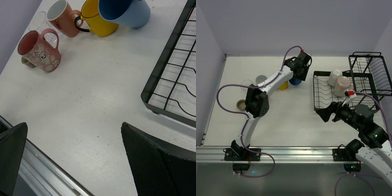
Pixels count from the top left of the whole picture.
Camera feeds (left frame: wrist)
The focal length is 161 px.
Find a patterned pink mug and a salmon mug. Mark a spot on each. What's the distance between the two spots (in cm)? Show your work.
Patterned pink mug: pixel (41, 50), depth ~ 48.2 cm
Salmon mug: pixel (63, 18), depth ~ 48.2 cm
Gap in the image plane ~ 12.0 cm
Depth gap = 48.2 - 48.2 = 0.0 cm
Distance = sqrt(gap in the image plane**2 + depth gap**2) = sqrt(12.0**2 + 0.0**2) = 12.0 cm
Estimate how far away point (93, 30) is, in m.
0.47
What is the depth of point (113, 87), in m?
0.41
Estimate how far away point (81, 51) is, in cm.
51.6
